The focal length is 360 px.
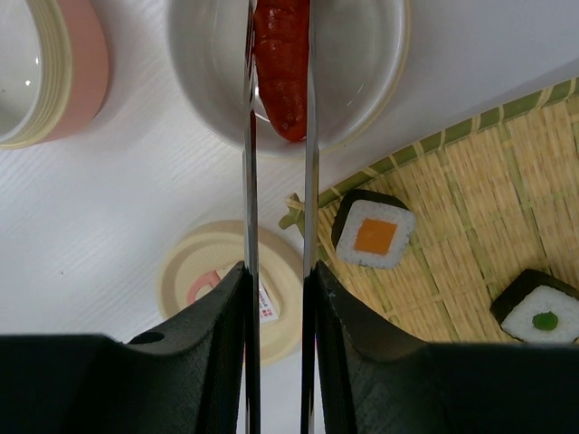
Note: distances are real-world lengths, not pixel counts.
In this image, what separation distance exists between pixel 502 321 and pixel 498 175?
90 millimetres

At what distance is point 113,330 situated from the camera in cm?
30.8

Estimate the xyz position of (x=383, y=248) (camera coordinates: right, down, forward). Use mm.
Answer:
(55, 17, 208)

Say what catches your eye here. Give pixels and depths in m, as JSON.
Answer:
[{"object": "sausage", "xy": [282, 63], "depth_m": 0.147}, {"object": "mat", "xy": [470, 235], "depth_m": 0.223}, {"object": "orange bowl", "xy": [380, 81], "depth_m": 0.183}]

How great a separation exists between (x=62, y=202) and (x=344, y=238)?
218 mm

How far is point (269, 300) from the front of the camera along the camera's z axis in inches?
9.81

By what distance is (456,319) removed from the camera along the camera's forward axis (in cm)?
24.5

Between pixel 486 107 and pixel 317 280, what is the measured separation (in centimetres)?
15.5

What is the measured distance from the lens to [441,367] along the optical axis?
32 mm

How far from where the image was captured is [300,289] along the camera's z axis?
9.59 inches

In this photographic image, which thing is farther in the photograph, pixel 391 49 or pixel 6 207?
pixel 6 207

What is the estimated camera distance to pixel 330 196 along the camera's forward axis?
215mm

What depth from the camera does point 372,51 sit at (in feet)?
0.635

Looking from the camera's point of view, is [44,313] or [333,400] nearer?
[333,400]

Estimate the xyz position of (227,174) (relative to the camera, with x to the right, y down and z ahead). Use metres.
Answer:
(-0.042, -0.031, 0.241)

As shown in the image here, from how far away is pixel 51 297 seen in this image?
30.8 centimetres

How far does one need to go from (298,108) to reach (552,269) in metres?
0.193

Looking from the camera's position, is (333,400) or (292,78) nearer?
(333,400)
